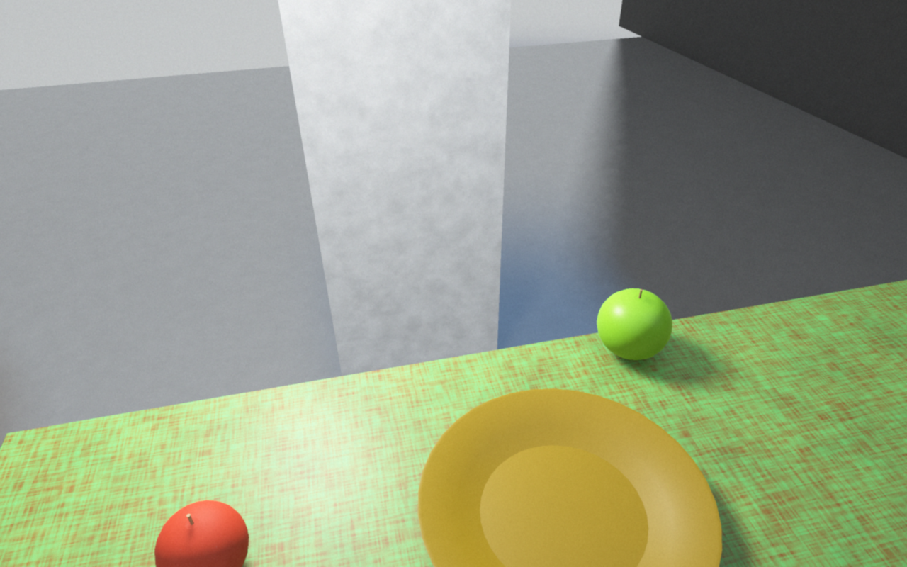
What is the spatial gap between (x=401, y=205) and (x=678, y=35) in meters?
3.748

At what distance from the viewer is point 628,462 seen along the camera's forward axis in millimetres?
544

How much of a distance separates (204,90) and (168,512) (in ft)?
13.267

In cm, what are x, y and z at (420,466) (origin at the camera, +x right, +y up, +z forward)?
(-2.9, -16.3, 55.3)

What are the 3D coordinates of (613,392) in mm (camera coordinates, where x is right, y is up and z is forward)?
(160, -109, 621)

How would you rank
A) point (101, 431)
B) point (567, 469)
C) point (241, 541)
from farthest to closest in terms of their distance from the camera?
point (101, 431)
point (567, 469)
point (241, 541)

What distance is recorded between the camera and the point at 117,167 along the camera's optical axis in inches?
123.85

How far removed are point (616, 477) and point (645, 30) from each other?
4971 mm

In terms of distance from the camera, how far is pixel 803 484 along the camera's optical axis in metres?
0.533

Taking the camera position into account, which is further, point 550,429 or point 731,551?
point 550,429

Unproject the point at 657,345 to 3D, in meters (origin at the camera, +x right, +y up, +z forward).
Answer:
(0.204, -0.062, 0.622)

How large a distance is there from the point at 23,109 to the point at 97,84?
0.504 metres

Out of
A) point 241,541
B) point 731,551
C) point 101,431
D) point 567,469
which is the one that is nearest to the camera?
point 241,541

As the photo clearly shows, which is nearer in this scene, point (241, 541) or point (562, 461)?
point (241, 541)

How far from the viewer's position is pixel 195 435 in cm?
58.4

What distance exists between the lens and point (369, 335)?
1.813m

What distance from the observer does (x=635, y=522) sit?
50.2 cm

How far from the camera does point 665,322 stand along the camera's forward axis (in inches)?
24.40

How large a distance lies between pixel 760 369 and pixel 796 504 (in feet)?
0.530

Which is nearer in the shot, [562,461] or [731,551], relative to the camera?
[731,551]

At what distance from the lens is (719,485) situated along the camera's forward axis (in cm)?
53.3

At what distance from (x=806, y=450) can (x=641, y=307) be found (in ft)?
0.629

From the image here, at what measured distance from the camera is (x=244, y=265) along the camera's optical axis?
8.001 feet
